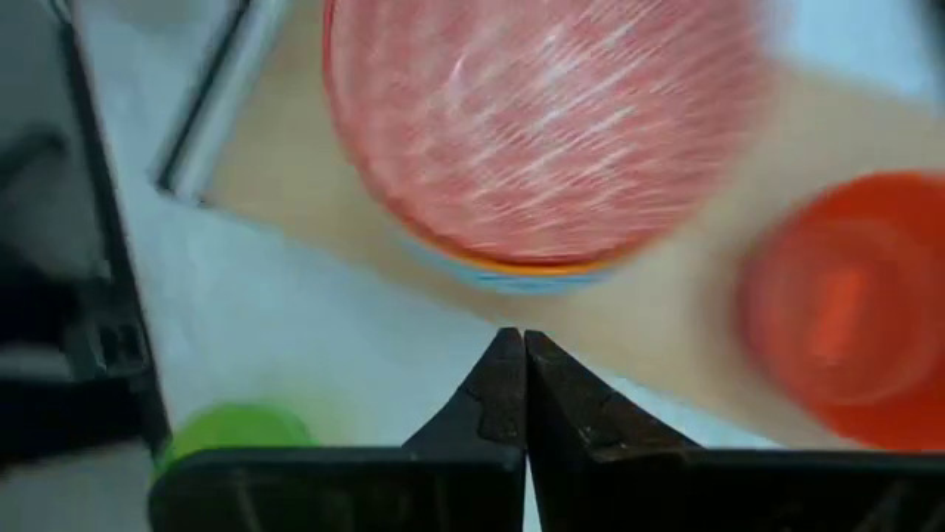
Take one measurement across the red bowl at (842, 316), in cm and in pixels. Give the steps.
Physical size ≈ 12.0 cm
Edges: (842, 185), (842, 435)
Size in pixels = 435 − 185 = 250 px
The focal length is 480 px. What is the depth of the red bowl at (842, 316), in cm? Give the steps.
Depth = focal length × physical size ÷ size in pixels = 480 × 12.0 ÷ 250 = 23.0 cm
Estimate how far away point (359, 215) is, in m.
0.268
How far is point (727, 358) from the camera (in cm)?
26.0
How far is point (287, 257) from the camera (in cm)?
41.3
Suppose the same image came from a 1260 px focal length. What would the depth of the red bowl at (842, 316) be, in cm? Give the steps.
Depth = focal length × physical size ÷ size in pixels = 1260 × 12.0 ÷ 250 = 60.5 cm
